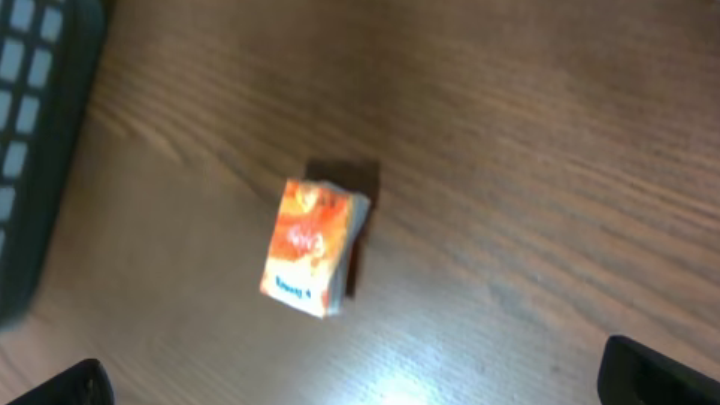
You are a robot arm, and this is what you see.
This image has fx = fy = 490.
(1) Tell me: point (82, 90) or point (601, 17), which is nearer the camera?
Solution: point (601, 17)
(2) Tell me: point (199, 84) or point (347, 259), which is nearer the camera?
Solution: point (347, 259)
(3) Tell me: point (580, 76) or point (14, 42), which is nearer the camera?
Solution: point (580, 76)
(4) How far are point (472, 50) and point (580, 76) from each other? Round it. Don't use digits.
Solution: six centimetres
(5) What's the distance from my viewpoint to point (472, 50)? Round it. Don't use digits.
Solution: twenty-nine centimetres
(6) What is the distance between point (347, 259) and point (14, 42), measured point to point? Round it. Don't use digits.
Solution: twenty-eight centimetres
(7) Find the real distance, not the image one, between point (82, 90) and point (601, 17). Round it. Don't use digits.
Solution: thirty-nine centimetres
